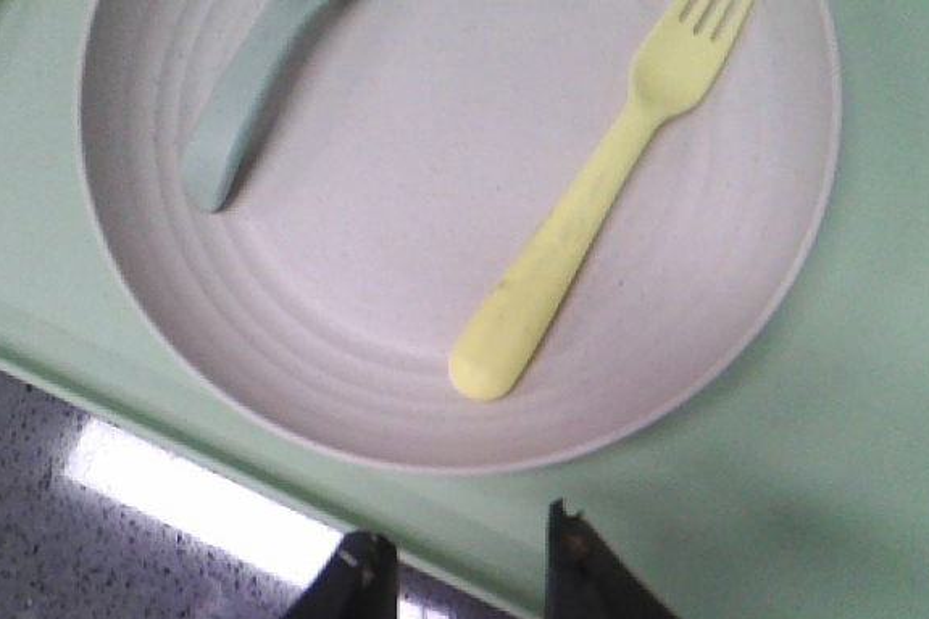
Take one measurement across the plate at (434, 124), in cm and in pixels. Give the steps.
Physical size ≈ 20.3 cm
Edge pixels: (102, 236), (813, 236)
Size in pixels = 813 − 102 = 711 px
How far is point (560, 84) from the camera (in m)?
0.261
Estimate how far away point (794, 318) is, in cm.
25.1
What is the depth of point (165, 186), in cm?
25.1
